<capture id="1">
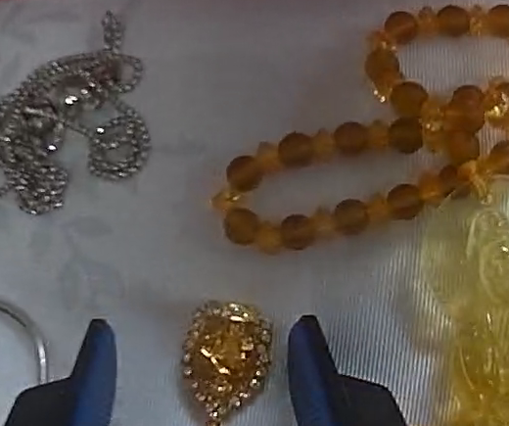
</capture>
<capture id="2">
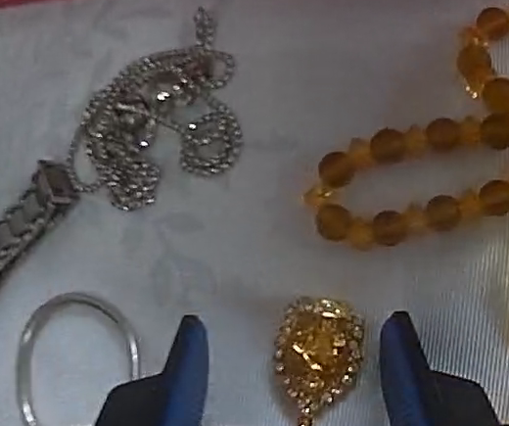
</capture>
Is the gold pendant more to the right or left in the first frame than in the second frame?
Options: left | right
left
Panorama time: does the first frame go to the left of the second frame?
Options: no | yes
no
